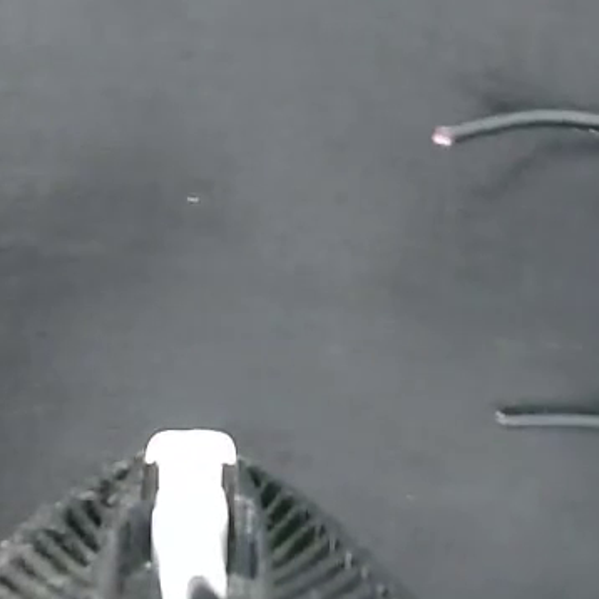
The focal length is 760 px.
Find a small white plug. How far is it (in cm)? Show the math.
Pixel: (193, 526)
Edge pixels: (151, 532), (230, 532)
Size in the image = 230 − 151 = 79 px
Physical size ≈ 1.2 cm
Depth = focal length × physical size ÷ size in the image = 760 × 1.2 ÷ 79 = 11.5 cm
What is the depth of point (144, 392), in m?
0.216
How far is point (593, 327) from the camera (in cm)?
21.0
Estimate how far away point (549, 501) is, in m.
0.221
